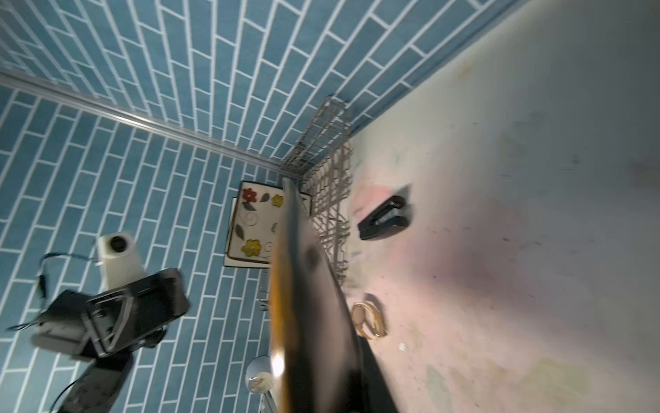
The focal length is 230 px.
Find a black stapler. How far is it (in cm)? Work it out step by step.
Location: (383, 222)
Endpoints: (376, 208), (392, 234)
Size in pixels = √((392 - 376)² + (234 - 208)²) = 31 px
True size ≈ 5.1 cm
Depth = focal length × true size / size in pixels = 230 × 5.1 / 31 = 37.8 cm
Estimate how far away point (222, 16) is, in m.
0.377
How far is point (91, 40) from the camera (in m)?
0.464
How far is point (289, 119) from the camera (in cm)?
62.2
